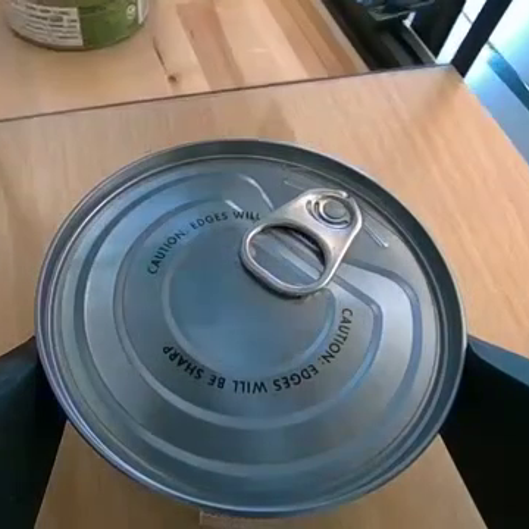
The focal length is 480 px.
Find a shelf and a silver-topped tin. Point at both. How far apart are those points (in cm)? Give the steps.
Shelf: at (375, 132), depth ≈ 18.4 cm
Silver-topped tin: at (250, 324), depth ≈ 8.2 cm
Gap in the image plane ≈ 8.4 cm
Depth gap = 18.4 - 8.2 = 10.2 cm
Distance = √(gap in the image plane² + depth gap²) = √(8.4² + 10.2²) = 13.2 cm
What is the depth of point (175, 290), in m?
0.084
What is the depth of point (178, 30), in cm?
27.6
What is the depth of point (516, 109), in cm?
156.9
